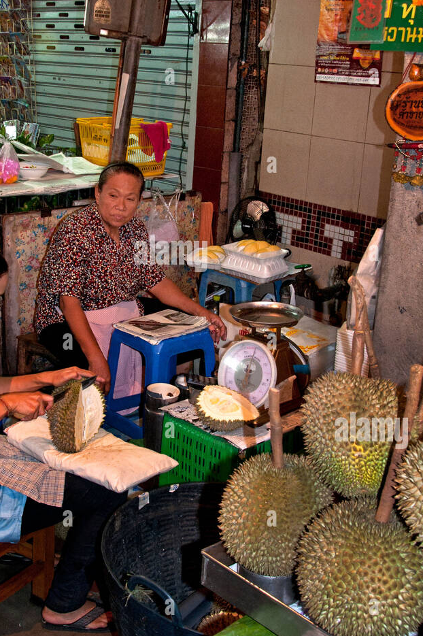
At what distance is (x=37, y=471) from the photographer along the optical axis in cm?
259

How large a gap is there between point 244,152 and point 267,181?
12.8 inches

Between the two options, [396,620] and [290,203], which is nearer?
[396,620]

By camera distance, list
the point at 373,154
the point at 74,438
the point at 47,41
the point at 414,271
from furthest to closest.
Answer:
the point at 47,41
the point at 373,154
the point at 414,271
the point at 74,438

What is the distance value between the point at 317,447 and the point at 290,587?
0.94ft

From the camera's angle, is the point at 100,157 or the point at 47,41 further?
the point at 47,41

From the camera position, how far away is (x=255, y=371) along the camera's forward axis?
2.92 m

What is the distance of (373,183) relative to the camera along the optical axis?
528 centimetres

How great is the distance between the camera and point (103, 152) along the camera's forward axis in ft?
17.1

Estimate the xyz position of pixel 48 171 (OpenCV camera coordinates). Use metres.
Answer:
(-1.14, -1.03, 4.95)

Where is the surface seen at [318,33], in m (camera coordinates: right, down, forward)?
(0.81, -2.15, 5.38)

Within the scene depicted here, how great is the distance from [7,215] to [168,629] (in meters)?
2.87

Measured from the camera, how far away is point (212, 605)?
2.12 meters

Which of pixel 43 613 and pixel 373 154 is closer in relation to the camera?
pixel 43 613

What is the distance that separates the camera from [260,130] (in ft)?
20.1

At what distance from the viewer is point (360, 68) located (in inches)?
204

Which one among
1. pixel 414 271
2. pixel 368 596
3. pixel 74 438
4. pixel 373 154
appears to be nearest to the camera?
pixel 368 596

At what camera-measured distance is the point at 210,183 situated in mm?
6251

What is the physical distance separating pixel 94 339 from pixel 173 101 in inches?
141

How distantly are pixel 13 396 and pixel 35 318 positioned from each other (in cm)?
130

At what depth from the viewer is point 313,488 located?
5.07 feet

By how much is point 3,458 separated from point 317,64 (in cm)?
408

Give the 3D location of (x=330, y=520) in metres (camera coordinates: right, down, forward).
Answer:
(0.22, 0.38, 1.39)
